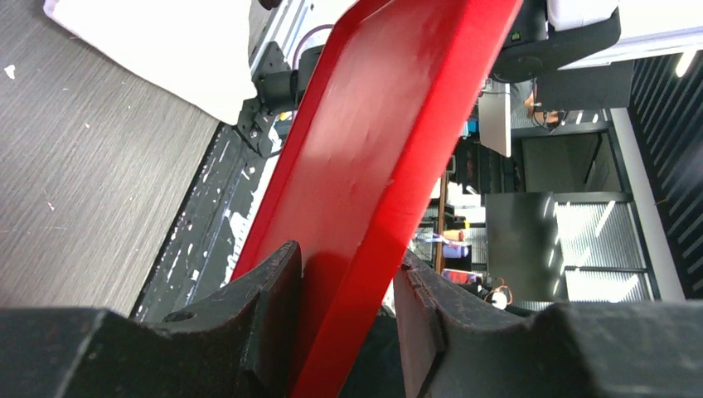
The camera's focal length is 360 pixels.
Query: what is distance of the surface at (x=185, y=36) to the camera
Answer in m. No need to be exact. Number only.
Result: 0.41
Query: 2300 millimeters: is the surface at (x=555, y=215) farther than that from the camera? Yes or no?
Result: yes
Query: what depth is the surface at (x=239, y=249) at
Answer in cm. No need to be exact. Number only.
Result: 52
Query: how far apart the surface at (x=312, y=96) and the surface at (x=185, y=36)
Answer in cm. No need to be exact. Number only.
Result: 26
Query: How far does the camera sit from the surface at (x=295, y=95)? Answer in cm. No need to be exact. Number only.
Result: 54
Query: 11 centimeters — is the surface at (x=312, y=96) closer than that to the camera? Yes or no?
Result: no
